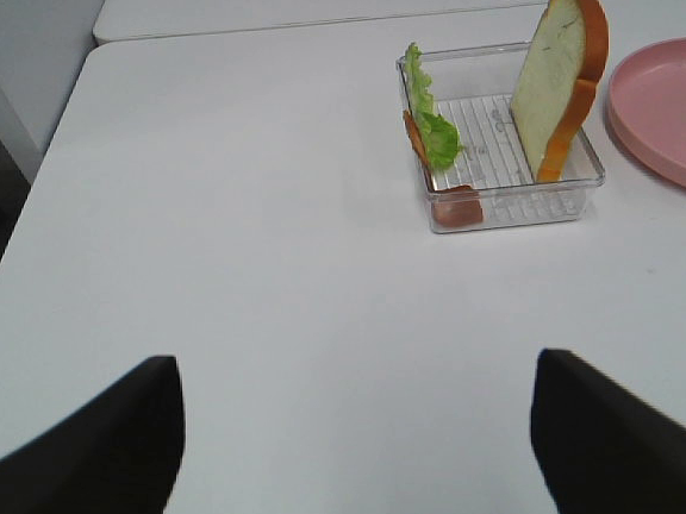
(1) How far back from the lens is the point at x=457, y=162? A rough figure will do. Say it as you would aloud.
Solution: Fifty-two centimetres
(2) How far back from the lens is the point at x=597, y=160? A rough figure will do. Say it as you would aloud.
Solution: Forty-four centimetres
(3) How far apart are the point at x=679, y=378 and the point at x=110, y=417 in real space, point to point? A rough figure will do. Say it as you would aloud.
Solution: Thirty-nine centimetres
